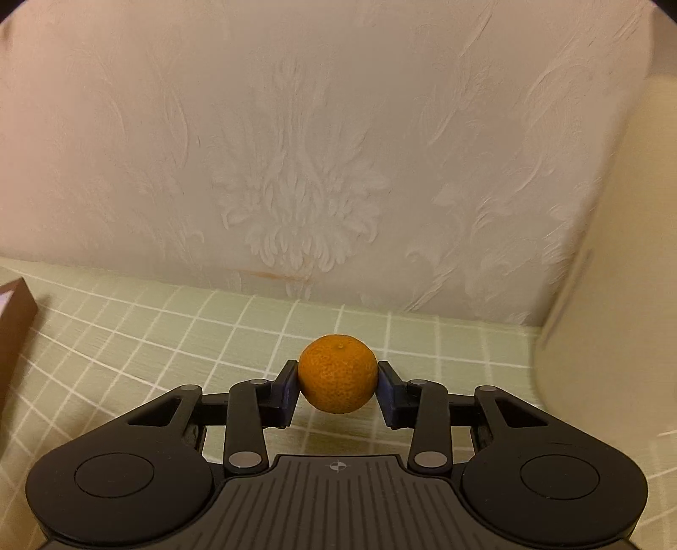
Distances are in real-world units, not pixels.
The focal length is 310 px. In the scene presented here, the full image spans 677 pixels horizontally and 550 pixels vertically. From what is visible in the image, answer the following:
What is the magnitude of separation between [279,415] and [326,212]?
166 millimetres

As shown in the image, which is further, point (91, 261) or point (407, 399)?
point (91, 261)

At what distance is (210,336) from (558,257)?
27.9 cm

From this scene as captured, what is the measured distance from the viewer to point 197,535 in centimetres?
3.5

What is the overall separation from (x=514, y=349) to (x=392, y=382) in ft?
0.511

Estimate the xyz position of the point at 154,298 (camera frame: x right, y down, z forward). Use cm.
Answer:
(-16.7, 0.6, 25.9)

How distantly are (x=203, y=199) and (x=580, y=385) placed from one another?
30.2 centimetres

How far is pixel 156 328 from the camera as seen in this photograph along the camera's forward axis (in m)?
0.231

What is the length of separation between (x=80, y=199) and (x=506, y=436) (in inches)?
16.28

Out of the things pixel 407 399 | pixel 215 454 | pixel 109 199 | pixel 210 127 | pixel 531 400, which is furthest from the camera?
pixel 109 199

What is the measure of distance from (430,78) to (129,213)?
0.955 ft

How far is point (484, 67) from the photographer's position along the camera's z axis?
143 mm

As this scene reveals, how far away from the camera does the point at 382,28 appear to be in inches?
5.61

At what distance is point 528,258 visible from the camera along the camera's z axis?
214 millimetres

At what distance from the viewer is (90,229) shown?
0.287 metres

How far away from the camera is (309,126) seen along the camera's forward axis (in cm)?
19.3

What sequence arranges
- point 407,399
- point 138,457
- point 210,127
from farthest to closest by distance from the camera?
point 210,127 → point 407,399 → point 138,457

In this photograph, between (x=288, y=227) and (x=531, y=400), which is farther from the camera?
(x=288, y=227)

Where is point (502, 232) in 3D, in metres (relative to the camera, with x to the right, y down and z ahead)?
(0.122, -0.044, 0.208)

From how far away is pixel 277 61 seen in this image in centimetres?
16.6

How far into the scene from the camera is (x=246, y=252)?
26.5cm

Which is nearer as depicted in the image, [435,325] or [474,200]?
[474,200]

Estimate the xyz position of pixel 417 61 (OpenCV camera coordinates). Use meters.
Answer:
(0.050, -0.141, 0.152)
